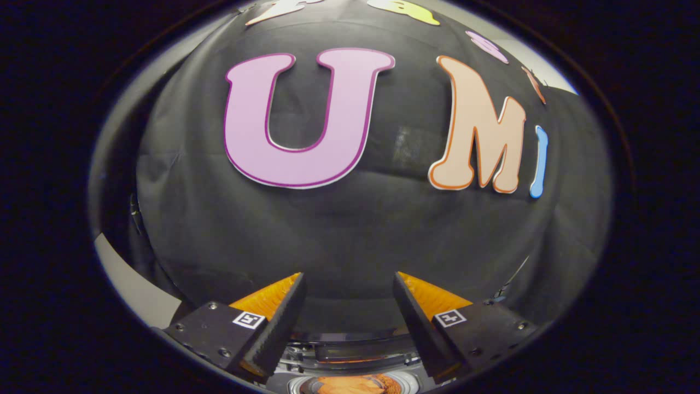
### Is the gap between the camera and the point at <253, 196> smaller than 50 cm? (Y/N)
Y.

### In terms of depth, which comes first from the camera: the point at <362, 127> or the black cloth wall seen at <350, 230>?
The point at <362, 127>.

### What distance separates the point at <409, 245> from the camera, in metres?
0.347 m.

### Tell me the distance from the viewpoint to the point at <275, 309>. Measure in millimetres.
83 mm.

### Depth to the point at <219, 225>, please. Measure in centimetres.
31.2 cm.

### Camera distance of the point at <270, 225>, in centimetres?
31.9 cm.

